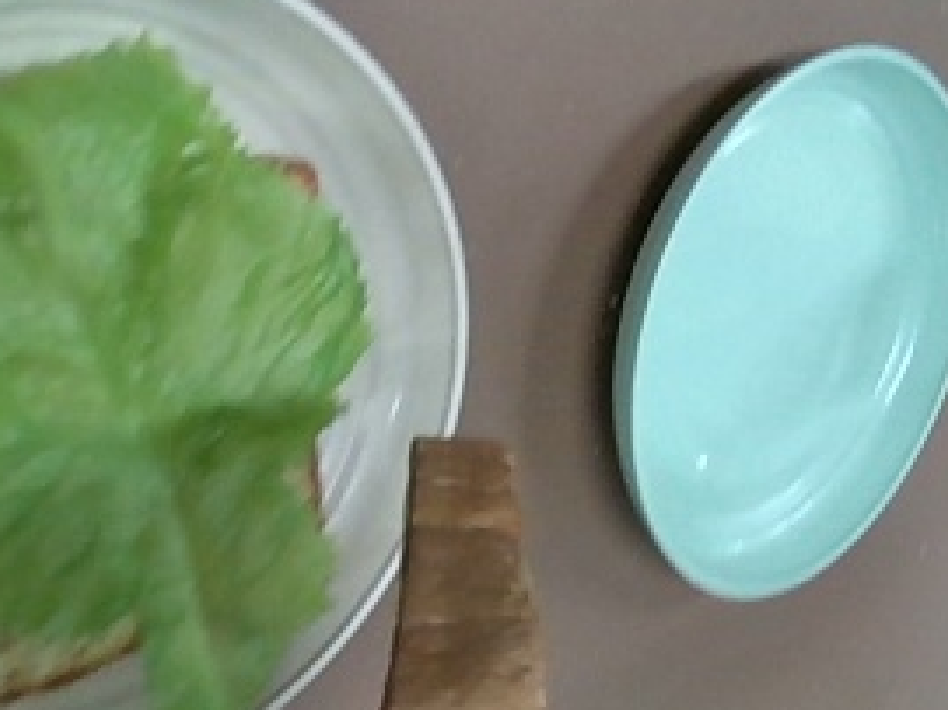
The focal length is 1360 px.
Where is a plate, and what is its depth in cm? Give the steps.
Location: (795, 309)
Opposite edges: (710, 589), (879, 48)
Size in the image = √((879 - 710)² + (589 - 48)²) = 567 px
True size ≈ 19.9 cm
Depth = focal length · true size / size in the image = 1360 · 19.9 / 567 = 47.7 cm
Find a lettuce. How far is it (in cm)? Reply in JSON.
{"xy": [57, 330], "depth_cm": 29.0}
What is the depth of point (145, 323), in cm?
30.3
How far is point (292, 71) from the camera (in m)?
0.321
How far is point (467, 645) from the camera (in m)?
0.160
